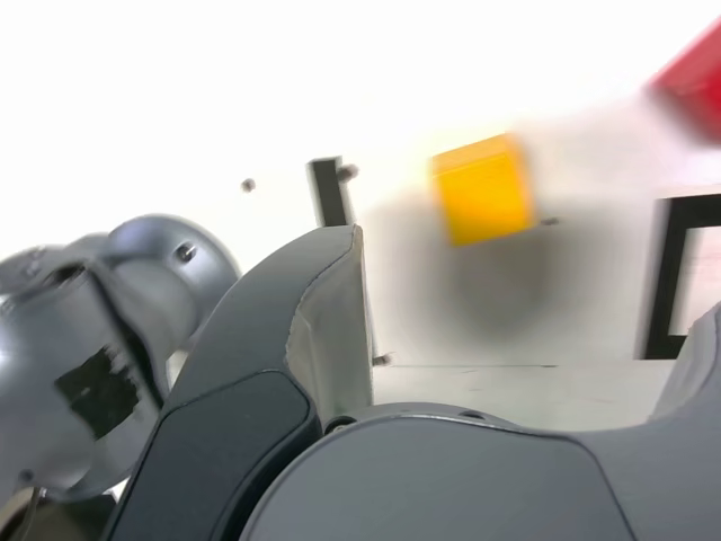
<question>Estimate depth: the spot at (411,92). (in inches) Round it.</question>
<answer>9</answer>
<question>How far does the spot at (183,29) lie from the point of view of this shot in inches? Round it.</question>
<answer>9</answer>
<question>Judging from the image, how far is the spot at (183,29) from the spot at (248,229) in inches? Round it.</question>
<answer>5</answer>
